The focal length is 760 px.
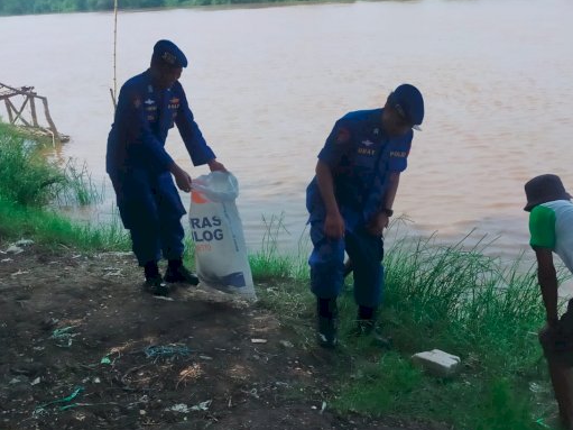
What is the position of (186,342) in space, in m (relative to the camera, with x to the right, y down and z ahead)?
(-0.50, 0.64, 3.85)

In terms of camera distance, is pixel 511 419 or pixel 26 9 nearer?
pixel 511 419

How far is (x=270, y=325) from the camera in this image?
13.7 feet

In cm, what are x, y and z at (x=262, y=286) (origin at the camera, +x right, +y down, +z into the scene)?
(-15, 47, 504)

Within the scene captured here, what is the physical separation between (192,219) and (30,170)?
596 cm

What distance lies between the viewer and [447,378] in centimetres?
370

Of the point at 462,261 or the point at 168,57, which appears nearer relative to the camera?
the point at 168,57

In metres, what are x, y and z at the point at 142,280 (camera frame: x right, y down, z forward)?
(-0.92, 0.42, 4.92)

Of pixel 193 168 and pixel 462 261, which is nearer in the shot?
pixel 462 261

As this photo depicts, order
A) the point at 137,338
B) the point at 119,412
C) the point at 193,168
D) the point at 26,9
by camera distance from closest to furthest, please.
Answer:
the point at 119,412 → the point at 137,338 → the point at 193,168 → the point at 26,9

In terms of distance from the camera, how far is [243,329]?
13.4 ft

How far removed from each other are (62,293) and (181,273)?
0.71 metres

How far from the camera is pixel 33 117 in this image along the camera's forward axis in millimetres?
18593

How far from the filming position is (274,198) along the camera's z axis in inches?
438

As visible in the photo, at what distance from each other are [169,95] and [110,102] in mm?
18236

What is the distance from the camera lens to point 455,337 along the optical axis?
4191 mm

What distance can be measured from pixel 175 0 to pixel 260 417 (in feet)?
187

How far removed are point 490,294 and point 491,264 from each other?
1288 millimetres

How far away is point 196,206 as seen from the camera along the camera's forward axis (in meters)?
4.31

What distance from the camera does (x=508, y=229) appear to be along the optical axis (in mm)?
9030

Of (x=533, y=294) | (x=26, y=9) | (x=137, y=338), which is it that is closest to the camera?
(x=137, y=338)

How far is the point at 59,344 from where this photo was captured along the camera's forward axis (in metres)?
3.81

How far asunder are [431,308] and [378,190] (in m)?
1.10
